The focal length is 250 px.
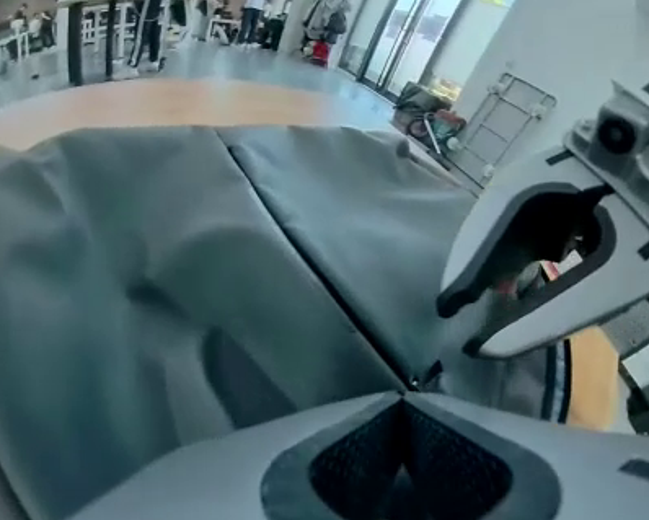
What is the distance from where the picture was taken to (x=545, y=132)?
1532 millimetres

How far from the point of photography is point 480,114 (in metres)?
2.03

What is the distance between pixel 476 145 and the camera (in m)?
2.11

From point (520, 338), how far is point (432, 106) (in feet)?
10.38

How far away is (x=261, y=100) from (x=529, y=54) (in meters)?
2.82

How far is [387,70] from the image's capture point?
3.56 meters

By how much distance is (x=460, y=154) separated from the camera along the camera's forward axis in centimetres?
228.7

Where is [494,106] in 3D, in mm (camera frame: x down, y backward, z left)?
(-1637, -1881, -1633)

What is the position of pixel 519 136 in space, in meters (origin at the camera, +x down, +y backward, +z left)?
(-1.268, -1.748, -1.803)

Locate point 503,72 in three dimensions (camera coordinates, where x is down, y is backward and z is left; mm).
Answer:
(-2033, -1748, -1697)

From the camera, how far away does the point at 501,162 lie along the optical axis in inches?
75.53

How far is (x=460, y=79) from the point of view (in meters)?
2.53

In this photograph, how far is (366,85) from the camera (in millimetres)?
4076

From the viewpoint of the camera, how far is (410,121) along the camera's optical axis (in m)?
2.57
